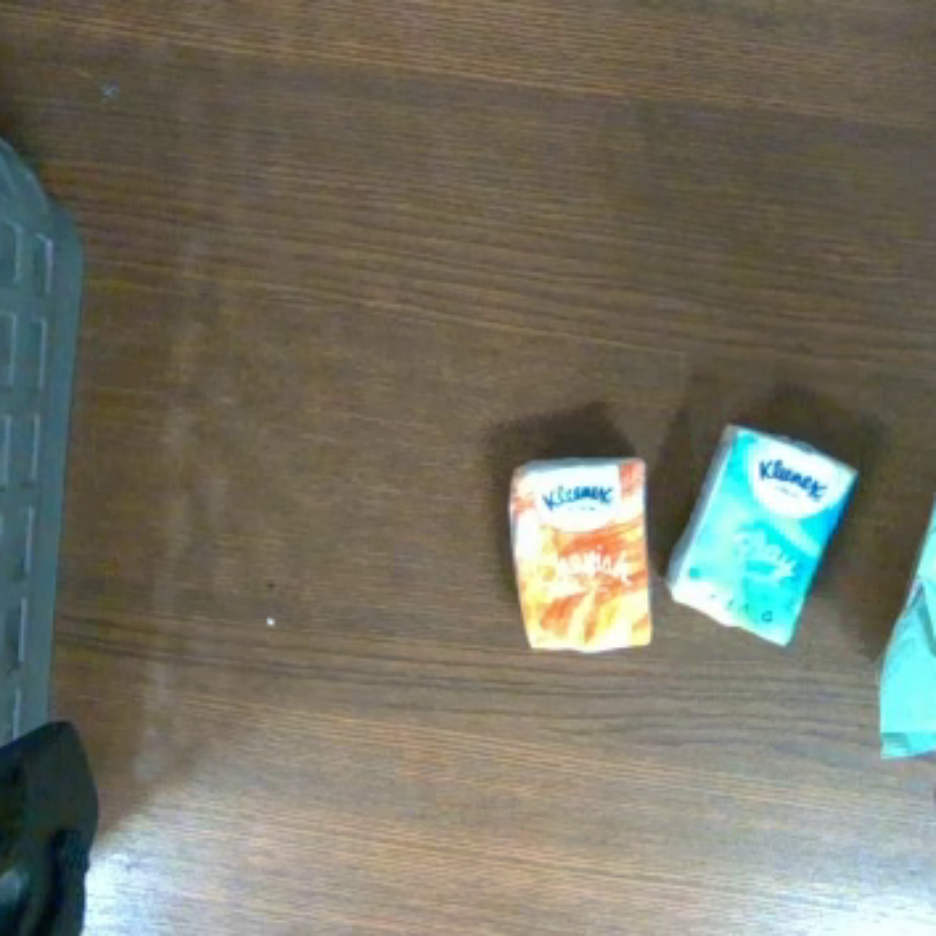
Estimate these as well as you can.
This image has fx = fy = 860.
The teal tissue pack at (x=776, y=490) is the destination. Which way should the orange pack at (x=577, y=498) be pushed: left or right?
right

Given a maximum jaw aperture of 10 centimetres, is the orange pack at (x=577, y=498) too wide to be grasped between the jaws? Return a boolean.
false

Is the measured width of the teal tissue pack at (x=776, y=490) above 4 centimetres? Return a boolean.
true

